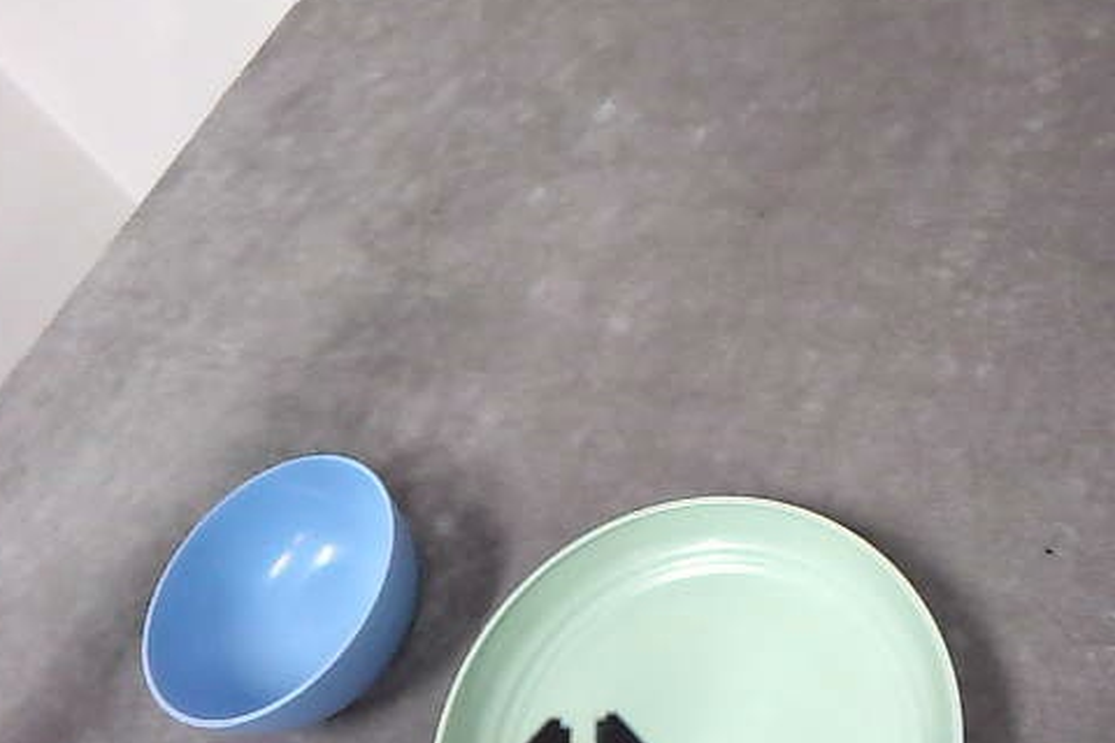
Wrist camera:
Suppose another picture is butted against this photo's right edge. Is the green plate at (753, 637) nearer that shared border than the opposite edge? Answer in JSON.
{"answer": "yes"}

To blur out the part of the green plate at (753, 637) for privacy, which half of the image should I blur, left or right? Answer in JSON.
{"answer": "right"}

